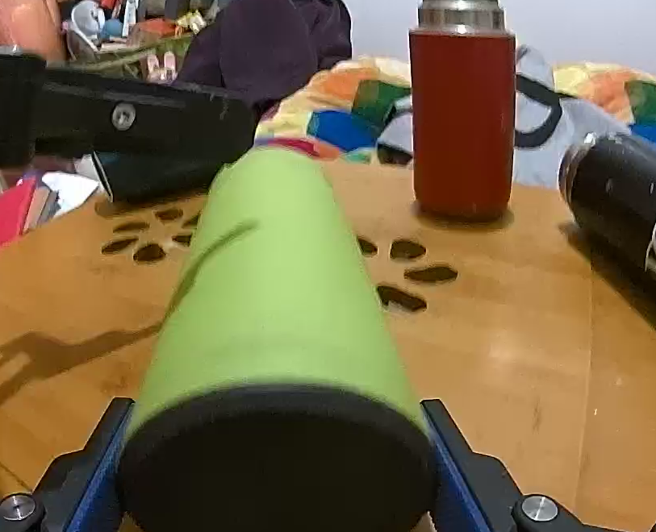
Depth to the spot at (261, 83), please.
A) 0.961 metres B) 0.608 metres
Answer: A
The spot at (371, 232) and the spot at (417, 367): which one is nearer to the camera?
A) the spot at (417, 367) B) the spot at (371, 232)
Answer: A
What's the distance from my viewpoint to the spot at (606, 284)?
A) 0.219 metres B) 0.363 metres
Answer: A
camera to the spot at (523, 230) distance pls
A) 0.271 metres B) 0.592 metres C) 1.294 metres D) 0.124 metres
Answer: A
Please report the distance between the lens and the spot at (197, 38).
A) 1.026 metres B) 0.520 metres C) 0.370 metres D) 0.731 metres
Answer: A
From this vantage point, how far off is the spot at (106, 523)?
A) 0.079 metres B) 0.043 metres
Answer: A
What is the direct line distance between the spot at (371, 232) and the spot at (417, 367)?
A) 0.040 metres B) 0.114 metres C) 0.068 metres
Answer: B
